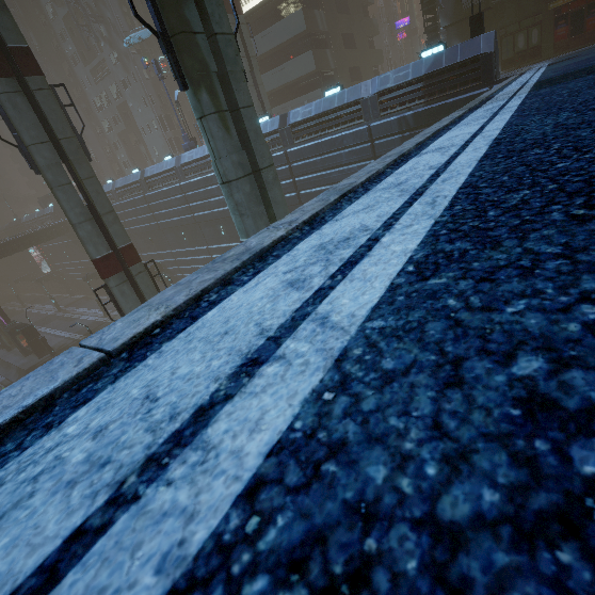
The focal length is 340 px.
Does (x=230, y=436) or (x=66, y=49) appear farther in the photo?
(x=66, y=49)

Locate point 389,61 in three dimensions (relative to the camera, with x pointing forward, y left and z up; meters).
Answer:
(51.98, -14.13, 36.15)

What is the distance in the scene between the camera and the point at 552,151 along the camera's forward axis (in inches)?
72.9

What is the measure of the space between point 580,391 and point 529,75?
45.3 ft

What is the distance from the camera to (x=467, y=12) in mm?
22672

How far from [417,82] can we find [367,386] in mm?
20880

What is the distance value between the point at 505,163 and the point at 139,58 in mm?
57629

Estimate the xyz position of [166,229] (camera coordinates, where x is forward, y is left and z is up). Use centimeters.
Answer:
(3477, 1332, 691)

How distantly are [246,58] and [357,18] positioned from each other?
64.3ft

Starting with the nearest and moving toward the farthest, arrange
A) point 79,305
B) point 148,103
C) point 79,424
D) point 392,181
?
point 79,424, point 392,181, point 148,103, point 79,305

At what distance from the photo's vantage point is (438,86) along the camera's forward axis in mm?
16791

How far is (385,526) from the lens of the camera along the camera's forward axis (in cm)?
46

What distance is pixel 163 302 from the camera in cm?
150

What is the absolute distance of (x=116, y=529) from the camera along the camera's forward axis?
58 cm

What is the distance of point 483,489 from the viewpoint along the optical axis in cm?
46

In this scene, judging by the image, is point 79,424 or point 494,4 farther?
point 494,4

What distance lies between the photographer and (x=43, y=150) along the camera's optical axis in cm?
1502

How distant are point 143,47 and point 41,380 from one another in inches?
2331

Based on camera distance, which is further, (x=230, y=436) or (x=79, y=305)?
(x=79, y=305)

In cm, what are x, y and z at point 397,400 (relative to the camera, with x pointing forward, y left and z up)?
(64, -19, -19)

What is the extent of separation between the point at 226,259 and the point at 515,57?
3186 cm

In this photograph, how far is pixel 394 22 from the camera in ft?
173

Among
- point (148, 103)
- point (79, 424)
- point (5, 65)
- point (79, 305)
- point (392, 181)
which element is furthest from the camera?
point (79, 305)
